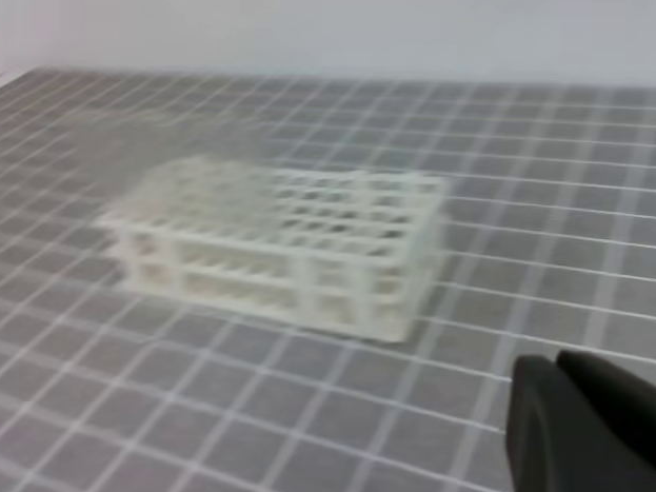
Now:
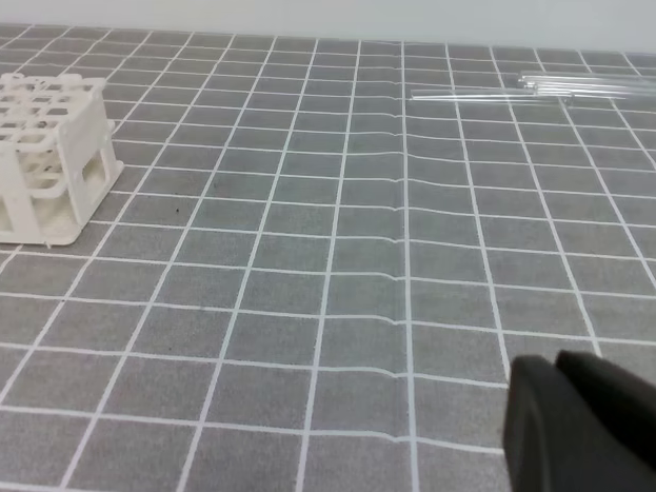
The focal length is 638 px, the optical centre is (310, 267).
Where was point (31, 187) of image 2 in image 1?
[375, 291]
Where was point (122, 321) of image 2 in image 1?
[450, 444]
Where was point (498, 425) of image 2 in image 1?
out of view
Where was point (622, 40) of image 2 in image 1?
out of view
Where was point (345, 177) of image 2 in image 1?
out of view
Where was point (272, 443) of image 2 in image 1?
out of view
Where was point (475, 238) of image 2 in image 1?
out of view
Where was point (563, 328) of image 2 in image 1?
out of view
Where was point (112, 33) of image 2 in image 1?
[432, 84]
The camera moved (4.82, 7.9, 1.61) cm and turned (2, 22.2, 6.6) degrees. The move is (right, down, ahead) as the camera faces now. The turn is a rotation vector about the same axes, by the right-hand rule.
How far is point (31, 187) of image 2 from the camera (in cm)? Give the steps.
Same point in image 1: (375, 291)
Lens distortion: small
Without the rotation = (375, 291) rotated by (-2, -22.2, -6.6) degrees = (127, 322)
Disparity in y = 322 − 187 = 135 px
Pixels from centre = 322 − 267 = 55 px
Depth = (focal length × move down − pixels from centre × move ahead) / disparity = (638 × 7.9 − 55 × 1.61) / 135 = (5040.2 − 88.55) / 135 = 4951.65 / 135 = 36.7 cm
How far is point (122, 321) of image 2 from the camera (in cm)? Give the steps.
Same point in image 1: (450, 444)
Lens distortion: small
Without the rotation = (450, 444) rotated by (-2, -22.2, -6.6) degrees = (221, 463)
Disparity in y = 463 − 321 = 142 px
Pixels from centre = 463 − 267 = 196 px
Depth = (focal length × move down − pixels from centre × move ahead) / disparity = (638 × 7.9 − 196 × 1.61) / 142 = (5040.2 − 315.56) / 142 = 4724.64 / 142 = 33.3 cm
